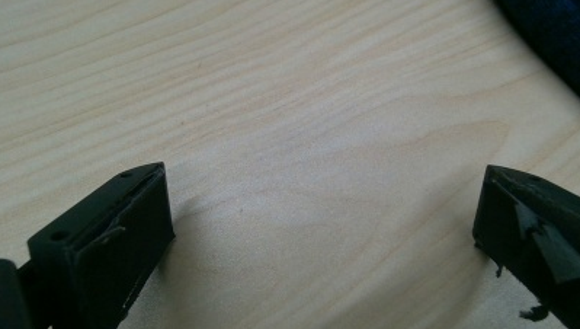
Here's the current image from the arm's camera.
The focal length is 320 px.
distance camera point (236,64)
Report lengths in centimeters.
approx. 13 cm

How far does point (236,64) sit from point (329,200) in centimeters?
approx. 7 cm

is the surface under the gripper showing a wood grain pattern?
yes, you can see wood grain lines running across it.

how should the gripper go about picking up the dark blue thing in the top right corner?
move over toward the top right until it's between the fingers, then close gently since it looks soft.

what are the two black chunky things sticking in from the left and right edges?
they look like the fingers of the gripper.

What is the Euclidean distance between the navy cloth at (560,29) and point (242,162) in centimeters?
approx. 14 cm

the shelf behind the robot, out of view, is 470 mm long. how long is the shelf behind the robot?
470 mm

